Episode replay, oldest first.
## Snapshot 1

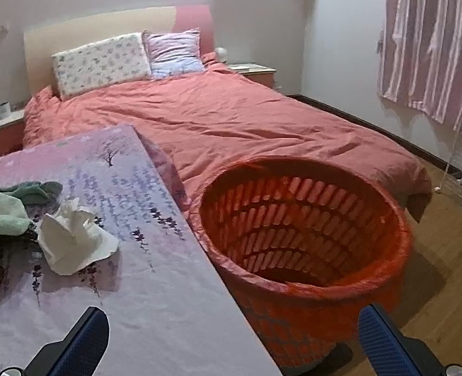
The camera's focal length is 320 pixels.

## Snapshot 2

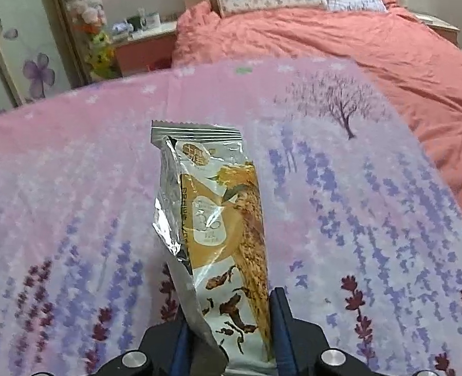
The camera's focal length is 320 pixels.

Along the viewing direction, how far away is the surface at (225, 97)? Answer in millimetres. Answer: Estimated at 308 millimetres.
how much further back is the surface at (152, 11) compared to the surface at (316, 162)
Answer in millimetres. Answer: Close to 1707 millimetres.
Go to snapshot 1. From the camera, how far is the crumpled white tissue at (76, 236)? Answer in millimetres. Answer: It's about 273 millimetres away.
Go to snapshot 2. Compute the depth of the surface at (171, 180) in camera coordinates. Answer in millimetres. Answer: 118 millimetres.
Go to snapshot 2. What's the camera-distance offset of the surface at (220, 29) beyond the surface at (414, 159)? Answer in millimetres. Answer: Roughly 1234 millimetres.
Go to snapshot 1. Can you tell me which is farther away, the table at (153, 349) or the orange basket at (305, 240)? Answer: The orange basket is further.
